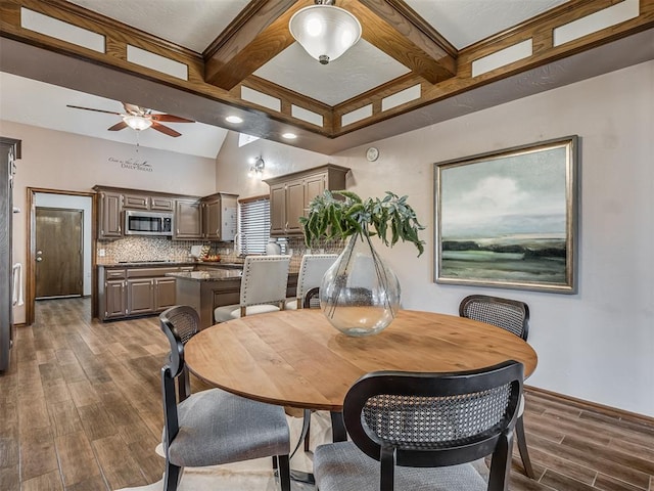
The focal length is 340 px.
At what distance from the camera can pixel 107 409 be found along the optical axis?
2469 mm

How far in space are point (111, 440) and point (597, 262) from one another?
11.4 ft

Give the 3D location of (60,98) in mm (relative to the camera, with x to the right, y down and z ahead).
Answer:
(-4105, -2261, 5188)

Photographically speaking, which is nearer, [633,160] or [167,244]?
[633,160]

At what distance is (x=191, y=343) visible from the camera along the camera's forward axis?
144 cm

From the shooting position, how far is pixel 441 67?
8.24ft

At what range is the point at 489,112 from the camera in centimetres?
298

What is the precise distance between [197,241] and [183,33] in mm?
5223

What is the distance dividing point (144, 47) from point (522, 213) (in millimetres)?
3113

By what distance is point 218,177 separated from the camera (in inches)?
288

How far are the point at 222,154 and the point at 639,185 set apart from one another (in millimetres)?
6719

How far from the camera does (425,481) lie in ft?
3.39

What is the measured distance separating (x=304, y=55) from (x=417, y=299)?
8.27ft

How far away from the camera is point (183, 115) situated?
3039 millimetres

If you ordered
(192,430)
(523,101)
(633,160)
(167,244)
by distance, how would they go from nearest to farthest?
(192,430), (633,160), (523,101), (167,244)

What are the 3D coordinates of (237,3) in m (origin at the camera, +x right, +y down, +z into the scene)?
(-0.55, -1.47, 2.05)

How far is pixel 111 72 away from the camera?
2291 mm

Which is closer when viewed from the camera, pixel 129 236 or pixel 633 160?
pixel 633 160

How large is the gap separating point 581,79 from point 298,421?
3.18 m

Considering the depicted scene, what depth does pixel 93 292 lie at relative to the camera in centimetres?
563

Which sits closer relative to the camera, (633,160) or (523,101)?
(633,160)

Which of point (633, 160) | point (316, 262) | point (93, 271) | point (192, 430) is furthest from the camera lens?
point (93, 271)

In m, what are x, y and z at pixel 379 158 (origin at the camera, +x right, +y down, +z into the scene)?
(0.61, -1.02, 3.91)
